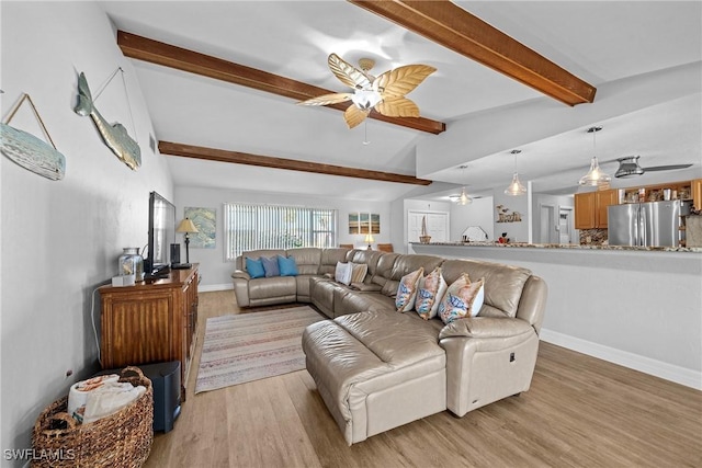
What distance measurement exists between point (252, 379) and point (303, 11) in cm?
295

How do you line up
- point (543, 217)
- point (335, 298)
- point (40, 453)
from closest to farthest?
point (40, 453)
point (335, 298)
point (543, 217)

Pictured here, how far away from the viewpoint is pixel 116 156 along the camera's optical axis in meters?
2.24

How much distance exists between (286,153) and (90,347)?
4153mm

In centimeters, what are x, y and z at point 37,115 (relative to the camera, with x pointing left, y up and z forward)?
(146, 55, 127)

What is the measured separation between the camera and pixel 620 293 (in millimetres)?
2615

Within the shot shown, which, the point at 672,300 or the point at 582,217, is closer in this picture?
the point at 672,300

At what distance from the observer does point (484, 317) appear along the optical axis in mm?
2037

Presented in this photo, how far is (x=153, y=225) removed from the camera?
2373mm

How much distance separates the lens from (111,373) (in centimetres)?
163

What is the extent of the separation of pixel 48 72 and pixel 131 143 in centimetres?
131

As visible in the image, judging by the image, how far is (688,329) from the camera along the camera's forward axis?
224 centimetres

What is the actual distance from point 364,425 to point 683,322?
9.22 feet

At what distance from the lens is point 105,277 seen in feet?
6.70

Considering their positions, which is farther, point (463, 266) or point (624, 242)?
point (624, 242)

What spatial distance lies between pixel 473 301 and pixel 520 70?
1.91 m

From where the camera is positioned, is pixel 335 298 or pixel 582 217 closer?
pixel 335 298

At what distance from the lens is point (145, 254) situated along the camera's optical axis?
2.90 m

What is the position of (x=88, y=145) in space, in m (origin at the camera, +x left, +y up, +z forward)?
(1.70, 0.57, 1.76)

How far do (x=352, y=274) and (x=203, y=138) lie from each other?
3.32 m

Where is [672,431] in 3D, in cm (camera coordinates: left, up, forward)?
(-198, -121, 167)

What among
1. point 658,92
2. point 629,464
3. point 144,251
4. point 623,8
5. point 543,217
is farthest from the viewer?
point 543,217

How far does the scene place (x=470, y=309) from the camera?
2088 mm
